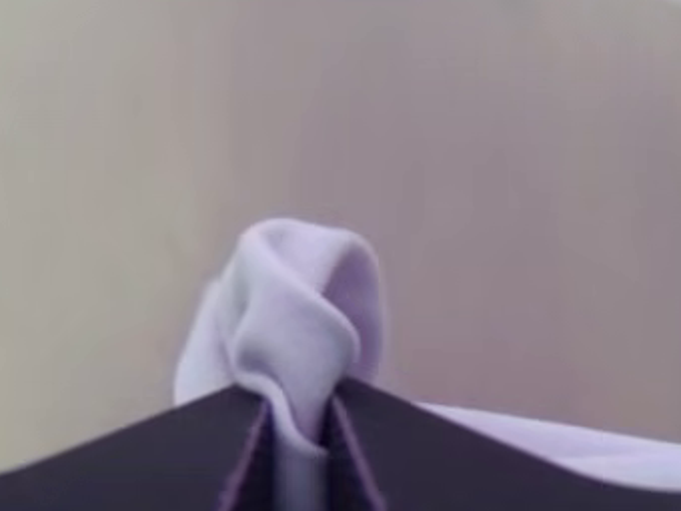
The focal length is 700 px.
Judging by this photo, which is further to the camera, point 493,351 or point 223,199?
point 493,351

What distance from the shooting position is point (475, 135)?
0.351 metres

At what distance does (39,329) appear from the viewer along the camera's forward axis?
21.8cm

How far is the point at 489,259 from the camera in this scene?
333 mm

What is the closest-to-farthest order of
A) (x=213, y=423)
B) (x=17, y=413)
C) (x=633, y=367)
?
(x=213, y=423)
(x=17, y=413)
(x=633, y=367)

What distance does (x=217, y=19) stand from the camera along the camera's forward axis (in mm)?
288

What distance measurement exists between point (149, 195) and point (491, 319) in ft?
0.555

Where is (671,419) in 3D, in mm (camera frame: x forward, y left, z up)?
(383, -203, -103)

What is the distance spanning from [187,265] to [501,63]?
22.7 cm

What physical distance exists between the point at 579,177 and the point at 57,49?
0.959 ft

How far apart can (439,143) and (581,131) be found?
12.3 centimetres

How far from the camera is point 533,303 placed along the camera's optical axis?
0.341m

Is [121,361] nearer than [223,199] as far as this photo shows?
Yes

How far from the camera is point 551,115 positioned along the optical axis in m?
0.391

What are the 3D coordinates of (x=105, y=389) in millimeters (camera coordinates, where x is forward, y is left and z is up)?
(225, 80, -47)

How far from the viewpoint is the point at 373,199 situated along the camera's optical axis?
12.01 inches

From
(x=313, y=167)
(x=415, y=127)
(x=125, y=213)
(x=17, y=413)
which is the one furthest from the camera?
(x=415, y=127)

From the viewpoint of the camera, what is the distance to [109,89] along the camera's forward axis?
0.830 ft

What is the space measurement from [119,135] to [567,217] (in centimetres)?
24.5

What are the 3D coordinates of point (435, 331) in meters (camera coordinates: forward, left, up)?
(0.304, -0.042, -0.034)

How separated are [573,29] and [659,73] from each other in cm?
10.4

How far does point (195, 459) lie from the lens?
0.063 metres

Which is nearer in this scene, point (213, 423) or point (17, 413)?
point (213, 423)
